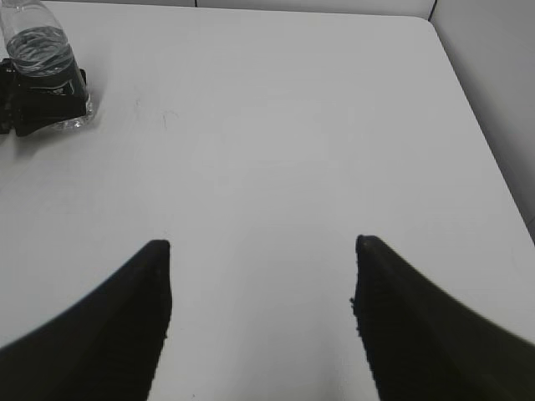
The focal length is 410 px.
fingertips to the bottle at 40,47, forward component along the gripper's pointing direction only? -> About 0.34 meters
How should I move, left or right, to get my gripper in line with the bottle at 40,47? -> Left
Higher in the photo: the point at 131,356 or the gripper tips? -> The gripper tips
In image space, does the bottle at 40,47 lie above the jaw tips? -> Yes
